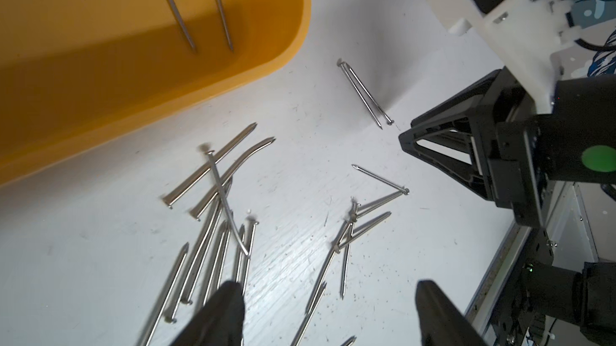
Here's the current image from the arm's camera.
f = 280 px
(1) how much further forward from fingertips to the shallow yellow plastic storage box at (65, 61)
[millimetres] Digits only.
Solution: 86
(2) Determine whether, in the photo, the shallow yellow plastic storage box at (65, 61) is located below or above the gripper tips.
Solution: above
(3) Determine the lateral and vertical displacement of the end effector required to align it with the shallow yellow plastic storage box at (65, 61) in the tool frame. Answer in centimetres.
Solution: left: 14.0 and up: 5.2
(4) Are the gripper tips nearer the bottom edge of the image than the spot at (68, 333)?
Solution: no
